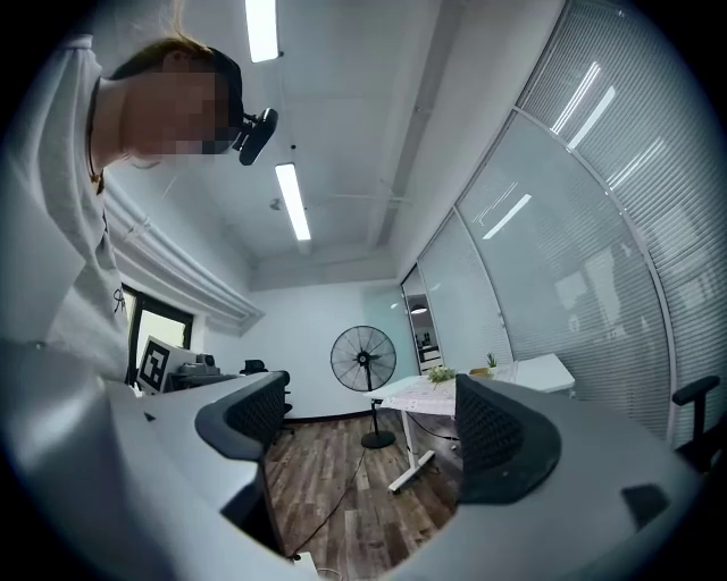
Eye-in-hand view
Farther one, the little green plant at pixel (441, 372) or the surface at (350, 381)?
the surface at (350, 381)
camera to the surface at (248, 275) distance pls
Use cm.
~315 cm
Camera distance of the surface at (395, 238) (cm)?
~338 cm
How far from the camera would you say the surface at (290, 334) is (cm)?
~289 cm
